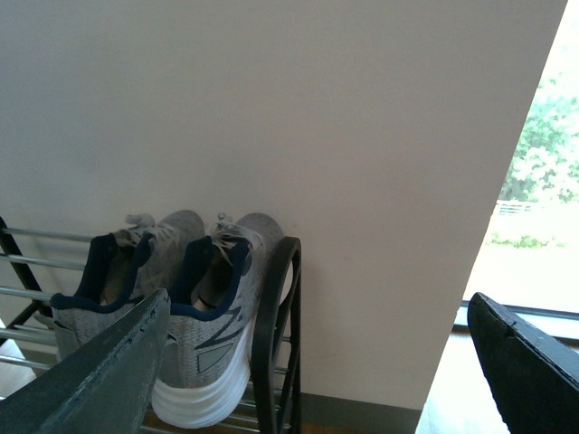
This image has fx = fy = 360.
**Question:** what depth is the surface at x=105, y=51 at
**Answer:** Its depth is about 41.3 cm.

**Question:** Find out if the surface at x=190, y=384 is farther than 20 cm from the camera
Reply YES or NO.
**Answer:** YES.

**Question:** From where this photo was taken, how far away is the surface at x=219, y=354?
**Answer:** Depth: 27.1 cm.

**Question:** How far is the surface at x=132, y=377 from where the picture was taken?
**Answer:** 7.8 cm or so.

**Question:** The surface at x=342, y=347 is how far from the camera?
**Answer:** Estimated at 62.2 cm.

